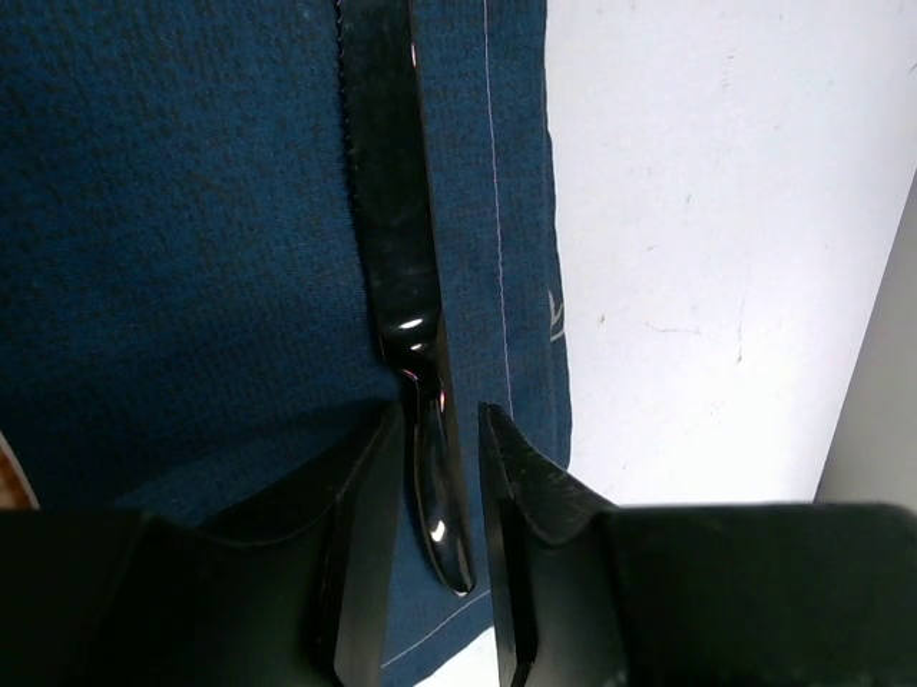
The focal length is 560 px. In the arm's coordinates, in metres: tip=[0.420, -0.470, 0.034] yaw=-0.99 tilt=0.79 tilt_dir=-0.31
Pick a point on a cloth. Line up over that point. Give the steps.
Cloth: pixel (189, 342)
Where the gripper would land: (431, 406)
Error right in the picture ≈ -0.055 m
Error up in the picture ≈ 0.033 m
Picture right, in the arm's axes = (cos(yaw), sin(yaw)) = (cos(-0.99), sin(-0.99)) = (0.549, -0.836)
Picture up, in the arm's axes = (-sin(yaw), cos(yaw)) = (0.836, 0.549)
Move = error right · picture right + error up · picture up = -0.055 · (0.549, -0.836) + 0.033 · (0.836, 0.549) = (-0.003, 0.064) m
Target = tip + move = (0.420, -0.470) + (-0.003, 0.064) = (0.417, -0.406) m
Distance to move = √((-0.003)² + 0.064²) = 0.064 m
Lined up already (within 0.02 m)? 0.064 ≥ 0.02, so no
